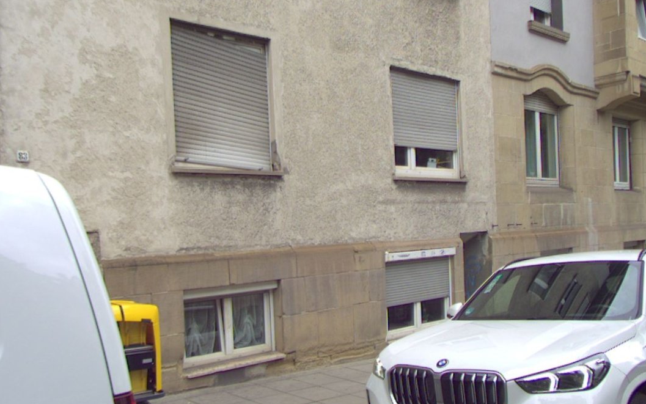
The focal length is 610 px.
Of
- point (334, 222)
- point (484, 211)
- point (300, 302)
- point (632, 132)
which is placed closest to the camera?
point (300, 302)

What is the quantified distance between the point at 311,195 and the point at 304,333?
180 centimetres

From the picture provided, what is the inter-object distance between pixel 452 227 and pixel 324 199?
9.78ft

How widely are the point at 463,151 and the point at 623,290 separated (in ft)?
18.5

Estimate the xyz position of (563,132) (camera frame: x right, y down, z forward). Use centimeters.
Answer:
(524, -144, 1388)

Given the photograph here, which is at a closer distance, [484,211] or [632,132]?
[484,211]

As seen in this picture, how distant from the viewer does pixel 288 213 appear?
7977 millimetres

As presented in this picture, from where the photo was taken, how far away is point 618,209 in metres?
15.2

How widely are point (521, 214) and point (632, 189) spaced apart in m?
5.32

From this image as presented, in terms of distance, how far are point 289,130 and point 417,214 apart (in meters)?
2.85

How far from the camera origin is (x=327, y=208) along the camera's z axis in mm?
8475

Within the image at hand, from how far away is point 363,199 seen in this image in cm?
901

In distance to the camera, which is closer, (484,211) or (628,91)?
(484,211)

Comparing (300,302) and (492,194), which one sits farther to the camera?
(492,194)

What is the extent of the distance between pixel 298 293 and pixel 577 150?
864 centimetres

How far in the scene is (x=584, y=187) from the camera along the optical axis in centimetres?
1387

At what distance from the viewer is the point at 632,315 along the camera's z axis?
4.34 meters

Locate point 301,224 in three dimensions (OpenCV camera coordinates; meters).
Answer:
(-0.28, 0.29, 8.14)

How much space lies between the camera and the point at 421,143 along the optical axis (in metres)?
10.2

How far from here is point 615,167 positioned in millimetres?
15112

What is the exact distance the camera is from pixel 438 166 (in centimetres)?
1049

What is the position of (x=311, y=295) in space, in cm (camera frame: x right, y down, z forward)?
(-15, 120, 801)

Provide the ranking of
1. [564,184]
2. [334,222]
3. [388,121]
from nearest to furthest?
1. [334,222]
2. [388,121]
3. [564,184]
